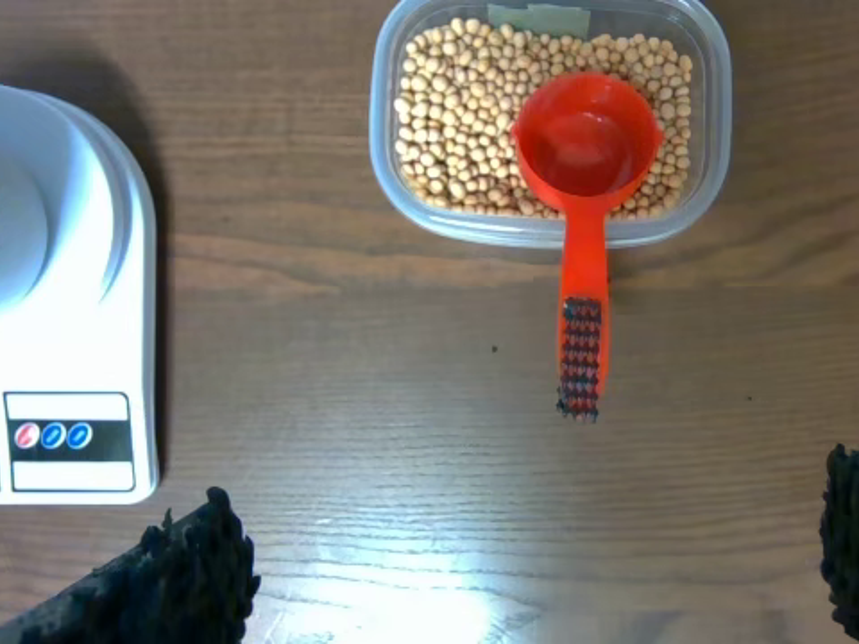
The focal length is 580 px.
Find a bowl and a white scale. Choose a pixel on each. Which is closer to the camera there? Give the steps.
Bowl: at (8, 269), depth ≈ 26.0 cm
White scale: at (51, 439), depth ≈ 30.9 cm
Compare the depths: 26.0 < 30.9
Answer: bowl
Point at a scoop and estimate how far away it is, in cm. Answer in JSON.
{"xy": [587, 135], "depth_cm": 27.2}
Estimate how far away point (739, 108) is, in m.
0.328
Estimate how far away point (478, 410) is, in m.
0.326
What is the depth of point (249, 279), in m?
0.328
